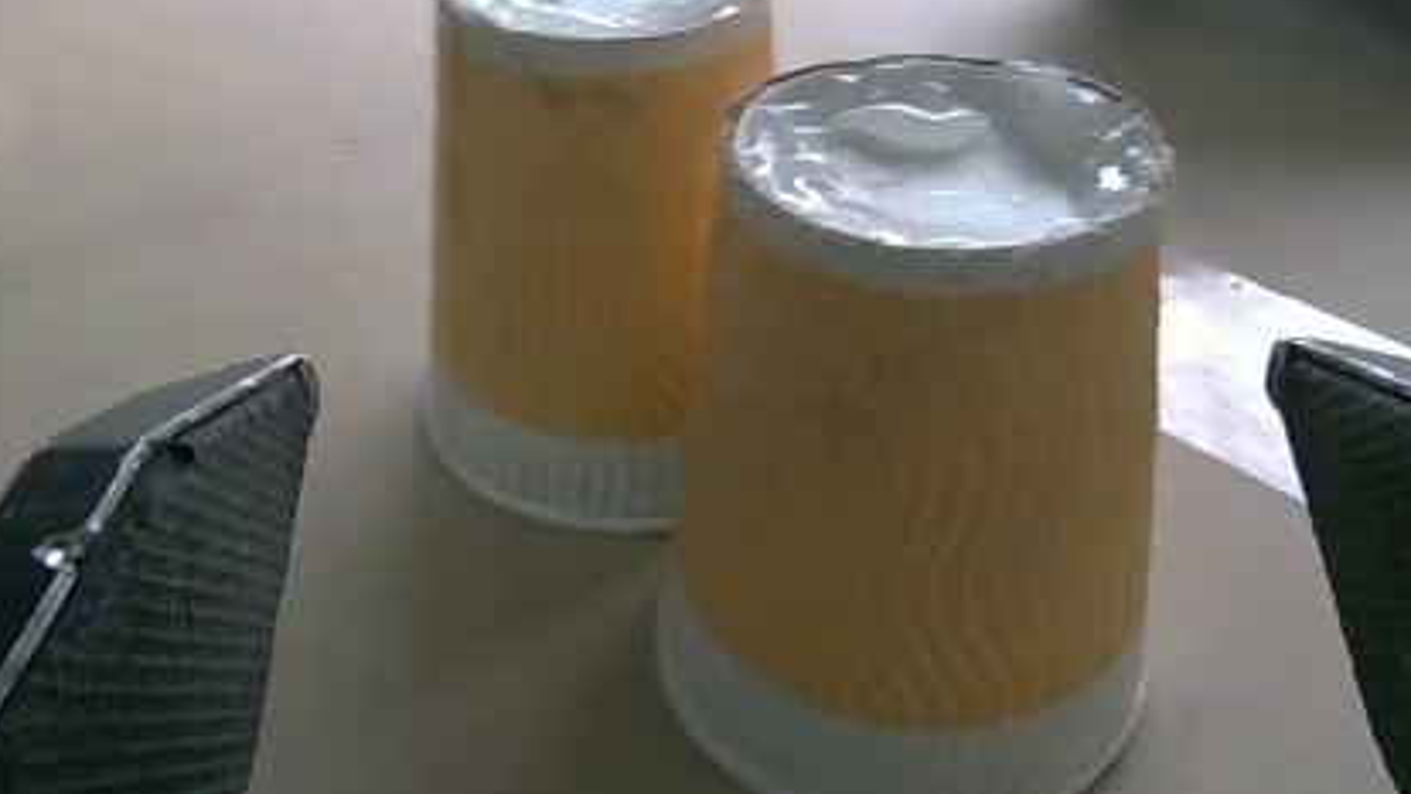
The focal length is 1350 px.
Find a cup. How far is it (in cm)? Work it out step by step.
Position in the image: (901, 628)
Edges: (688, 433), (1154, 464)
Apparent size = sqrt((1154 - 688)^2 + (464 - 433)^2) = 467 px
Actual size ≈ 5.7 cm
Depth = focal length * actual size / apparent size = 1350 * 5.7 / 467 = 16.5 cm
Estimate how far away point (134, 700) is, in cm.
7.1
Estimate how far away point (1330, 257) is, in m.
0.28
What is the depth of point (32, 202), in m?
0.31
